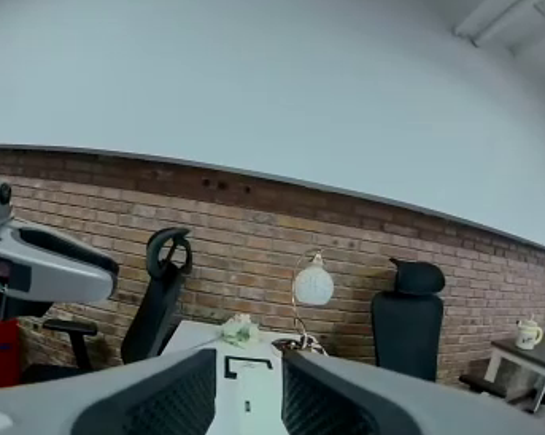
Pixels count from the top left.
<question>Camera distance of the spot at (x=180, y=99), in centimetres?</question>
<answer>That's 93.4 centimetres.</answer>
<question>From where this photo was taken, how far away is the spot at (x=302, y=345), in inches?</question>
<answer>31.6 inches, roughly.</answer>
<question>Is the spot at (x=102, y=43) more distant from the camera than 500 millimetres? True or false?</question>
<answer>True.</answer>
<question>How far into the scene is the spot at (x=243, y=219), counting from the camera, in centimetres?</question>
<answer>The spot at (x=243, y=219) sits about 106.1 centimetres away.</answer>
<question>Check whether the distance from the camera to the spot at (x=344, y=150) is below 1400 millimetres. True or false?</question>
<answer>True.</answer>
